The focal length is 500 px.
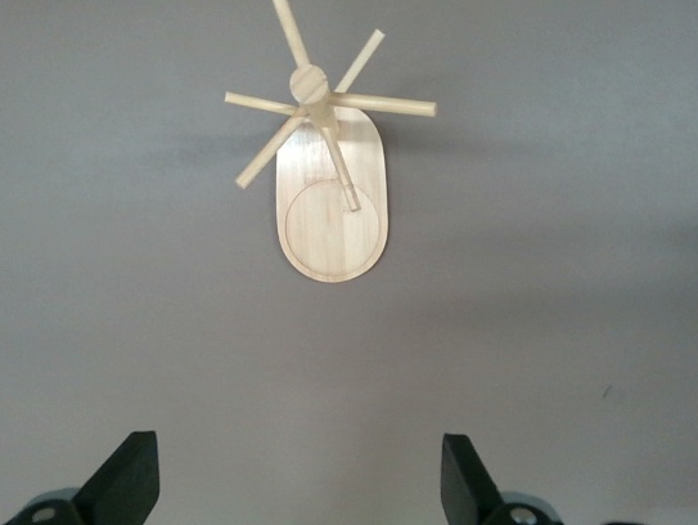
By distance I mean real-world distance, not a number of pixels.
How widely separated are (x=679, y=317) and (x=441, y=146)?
37.9cm

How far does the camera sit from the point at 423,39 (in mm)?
600

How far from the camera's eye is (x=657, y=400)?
0.668 meters

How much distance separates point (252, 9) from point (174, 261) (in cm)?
32.4

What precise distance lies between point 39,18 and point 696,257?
0.865 meters

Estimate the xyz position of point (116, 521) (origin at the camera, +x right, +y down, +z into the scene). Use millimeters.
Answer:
(-58, 64, 119)

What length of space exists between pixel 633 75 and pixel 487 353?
0.378m

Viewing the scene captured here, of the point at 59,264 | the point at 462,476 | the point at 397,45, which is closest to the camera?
the point at 462,476

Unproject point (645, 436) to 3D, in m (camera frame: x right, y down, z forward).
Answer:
(0.401, 0.235, 0.676)

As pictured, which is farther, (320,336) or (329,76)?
(320,336)

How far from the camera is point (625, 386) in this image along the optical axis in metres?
0.665

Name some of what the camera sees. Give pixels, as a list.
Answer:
- rack (329, 182)

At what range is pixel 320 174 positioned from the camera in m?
0.615

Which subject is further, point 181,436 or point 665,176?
point 181,436

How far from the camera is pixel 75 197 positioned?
629 mm

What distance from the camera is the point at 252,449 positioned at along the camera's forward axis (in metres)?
0.683

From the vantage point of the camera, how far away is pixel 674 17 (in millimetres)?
595

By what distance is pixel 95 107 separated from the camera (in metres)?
0.612
